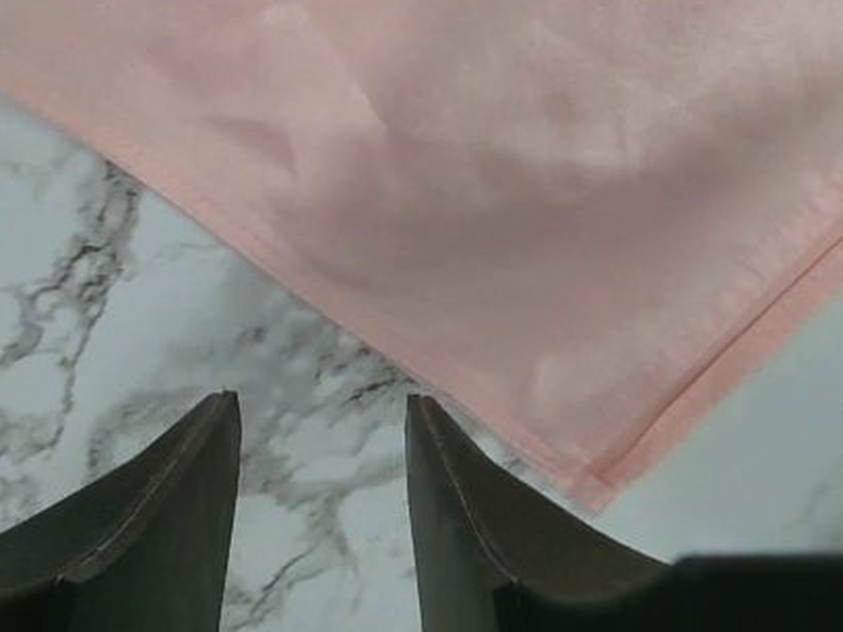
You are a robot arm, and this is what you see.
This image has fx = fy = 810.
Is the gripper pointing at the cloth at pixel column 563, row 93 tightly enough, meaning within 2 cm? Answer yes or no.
No.
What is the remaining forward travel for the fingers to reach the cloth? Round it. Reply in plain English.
I'd say 8 cm.
